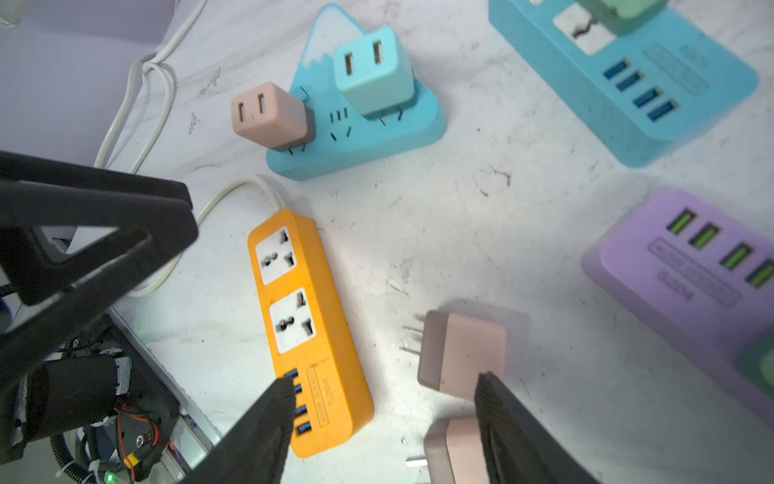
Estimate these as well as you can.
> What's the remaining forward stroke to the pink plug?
About 4.6 cm
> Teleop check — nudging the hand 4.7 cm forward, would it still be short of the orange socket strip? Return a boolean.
True
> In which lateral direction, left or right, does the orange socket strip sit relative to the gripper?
Left
